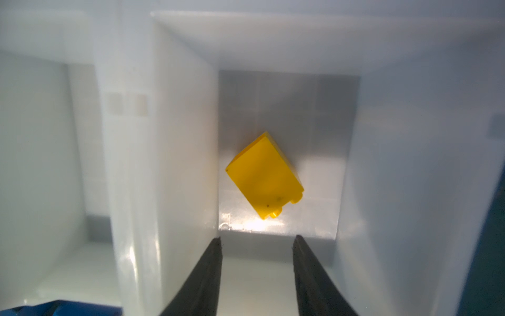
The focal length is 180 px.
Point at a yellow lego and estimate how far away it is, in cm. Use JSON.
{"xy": [260, 170], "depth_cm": 10.8}
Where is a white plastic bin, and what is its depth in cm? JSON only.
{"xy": [374, 93], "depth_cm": 10.8}
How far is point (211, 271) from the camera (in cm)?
7.4
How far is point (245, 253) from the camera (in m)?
0.155
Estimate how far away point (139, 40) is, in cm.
5.7
